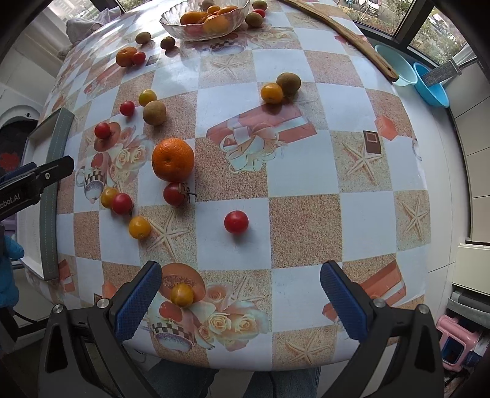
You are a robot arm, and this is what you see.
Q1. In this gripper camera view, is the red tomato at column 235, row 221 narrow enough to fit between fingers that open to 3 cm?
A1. yes

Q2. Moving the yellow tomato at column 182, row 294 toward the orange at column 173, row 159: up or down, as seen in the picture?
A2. up

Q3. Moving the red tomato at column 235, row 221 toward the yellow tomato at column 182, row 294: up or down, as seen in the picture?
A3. down

